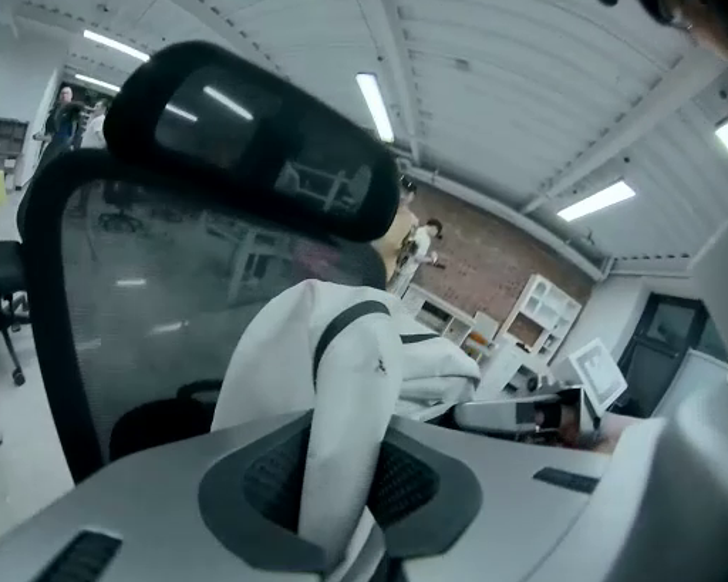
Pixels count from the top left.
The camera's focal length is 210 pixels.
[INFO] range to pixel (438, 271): 399.0 cm
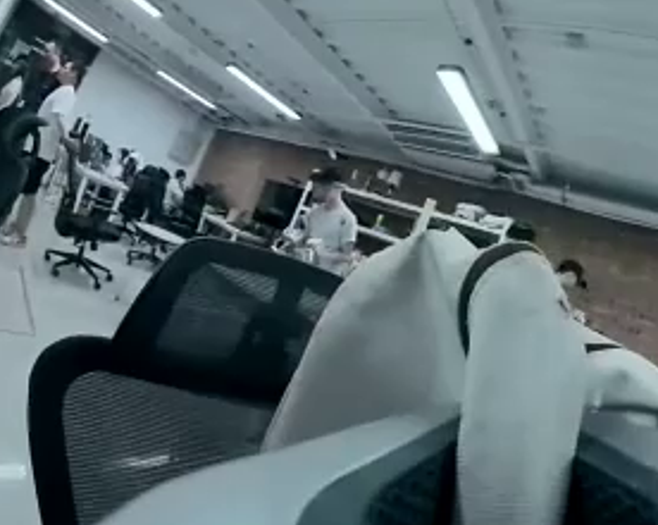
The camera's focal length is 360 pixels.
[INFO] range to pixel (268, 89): 481.4 cm
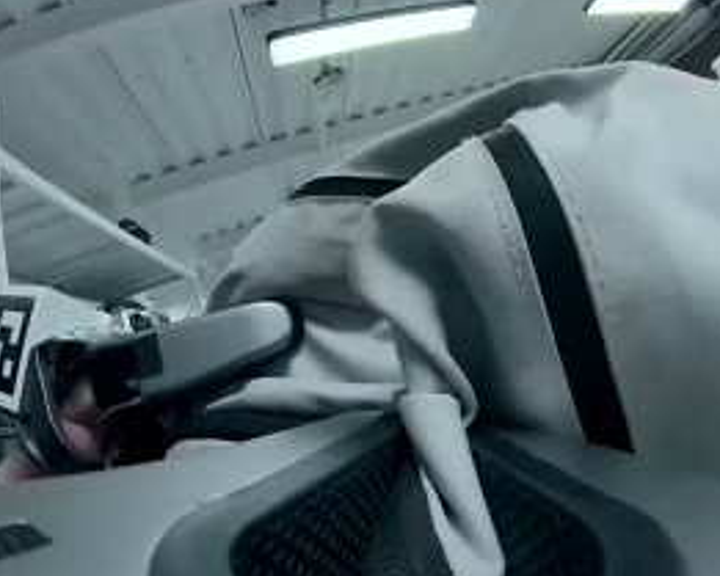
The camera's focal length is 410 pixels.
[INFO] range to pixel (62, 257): 172.6 cm
